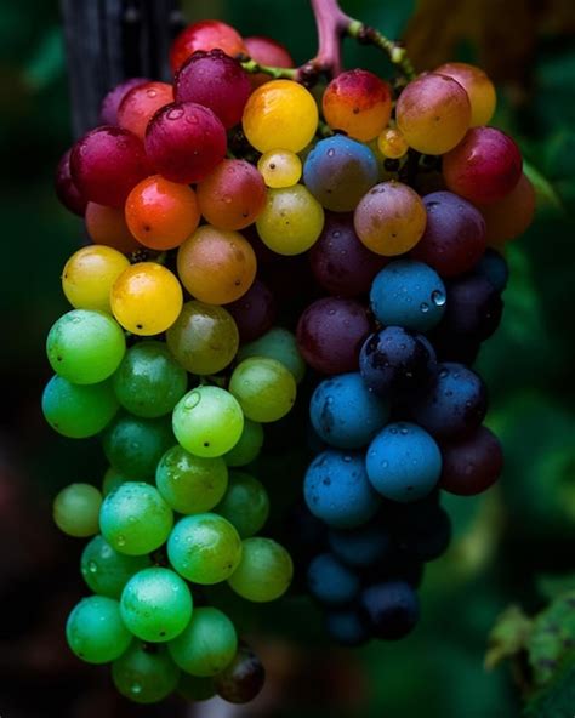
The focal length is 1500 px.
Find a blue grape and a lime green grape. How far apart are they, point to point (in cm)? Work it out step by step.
Blue grape: at (347, 411), depth ≈ 34.7 cm
Lime green grape: at (85, 346), depth ≈ 34.1 cm
Gap in the image plane ≈ 6.2 cm
Depth gap = 34.7 - 34.1 = 0.6 cm
Total distance = sqrt(gap in the image plane^2 + depth gap^2) = sqrt(6.2^2 + 0.6^2) = 6.2 cm
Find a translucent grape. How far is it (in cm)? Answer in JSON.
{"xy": [184, 142], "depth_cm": 33.6}
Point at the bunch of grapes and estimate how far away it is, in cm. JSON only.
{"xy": [261, 326], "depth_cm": 36.0}
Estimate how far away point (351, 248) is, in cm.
35.1
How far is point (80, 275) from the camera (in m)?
0.351
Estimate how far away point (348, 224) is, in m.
0.355
